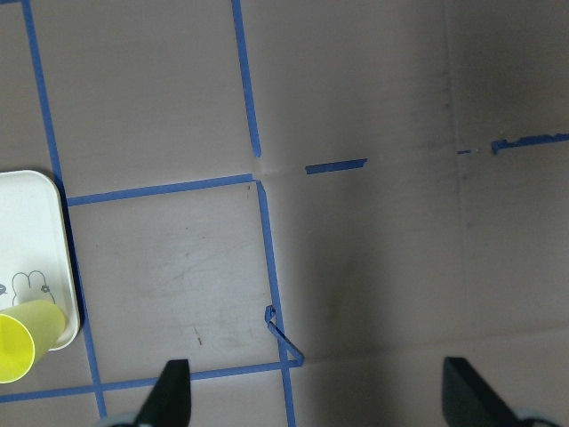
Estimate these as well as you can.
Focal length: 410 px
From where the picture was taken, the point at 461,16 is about 47.4 cm away.
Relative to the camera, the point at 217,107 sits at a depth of 48.5 cm.
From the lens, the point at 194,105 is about 48.4 cm away.
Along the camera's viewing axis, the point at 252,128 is 48.8 cm out.
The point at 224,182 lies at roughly 49.5 cm from the camera.
